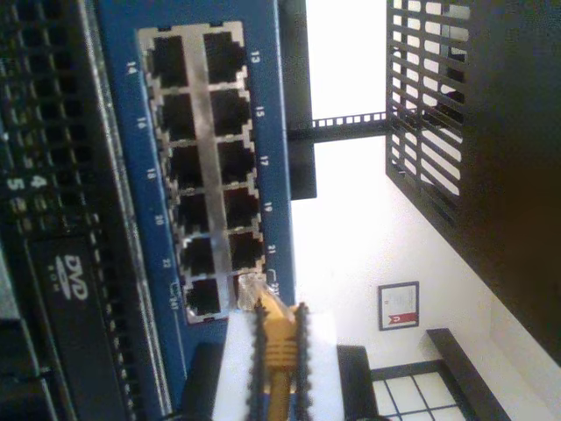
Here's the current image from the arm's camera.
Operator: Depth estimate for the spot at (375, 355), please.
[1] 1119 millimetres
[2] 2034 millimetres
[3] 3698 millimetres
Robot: 3
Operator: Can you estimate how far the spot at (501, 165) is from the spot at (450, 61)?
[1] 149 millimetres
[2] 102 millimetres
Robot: 2
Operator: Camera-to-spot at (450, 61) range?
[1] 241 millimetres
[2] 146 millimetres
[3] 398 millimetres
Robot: 3
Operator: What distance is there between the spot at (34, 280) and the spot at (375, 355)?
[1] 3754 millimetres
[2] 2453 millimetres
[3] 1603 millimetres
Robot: 1
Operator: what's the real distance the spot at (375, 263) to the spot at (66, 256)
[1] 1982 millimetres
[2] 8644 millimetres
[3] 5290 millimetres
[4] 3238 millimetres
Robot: 4
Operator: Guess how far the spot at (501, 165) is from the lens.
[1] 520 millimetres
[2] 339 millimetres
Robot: 2
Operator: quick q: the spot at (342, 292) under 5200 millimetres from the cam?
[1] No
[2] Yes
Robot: 2
